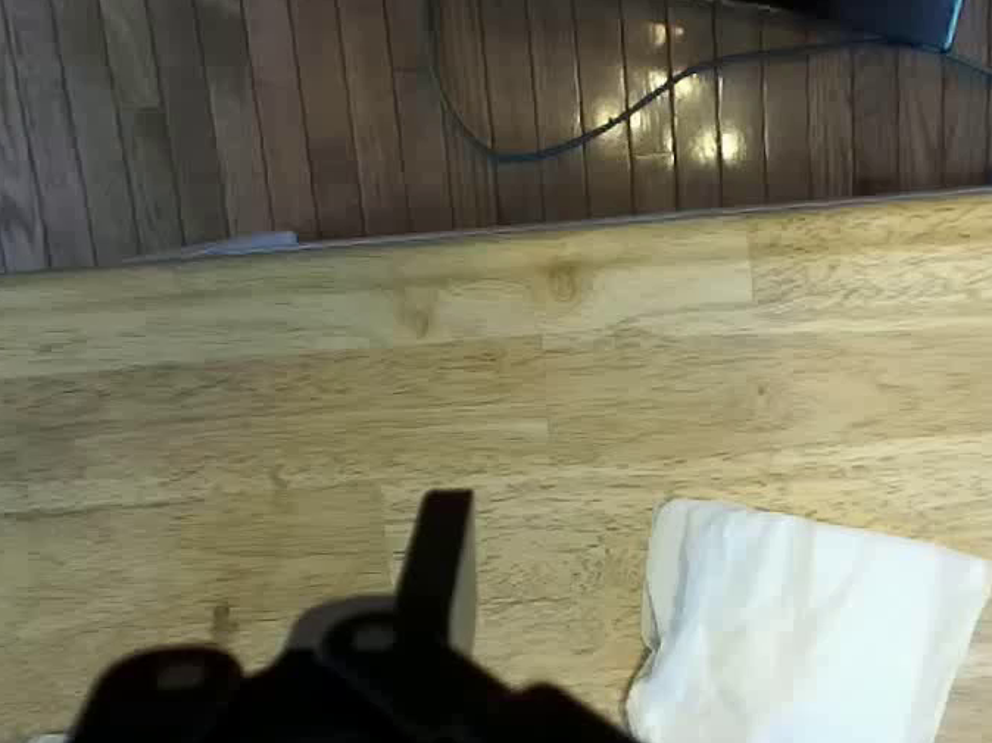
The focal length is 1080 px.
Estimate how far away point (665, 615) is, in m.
0.520
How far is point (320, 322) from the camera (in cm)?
49.5
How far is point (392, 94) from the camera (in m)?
1.342
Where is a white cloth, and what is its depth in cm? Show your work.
Position in the image: (810, 617)
Opposite edges: (641, 626), (949, 684)
Size in the image = sqrt((949 - 641)**2 + (684 - 626)**2) = 313 px
Actual size ~ 15.7 cm
Depth = focal length * actual size / size in the image = 1080 * 15.7 / 313 = 54.2 cm
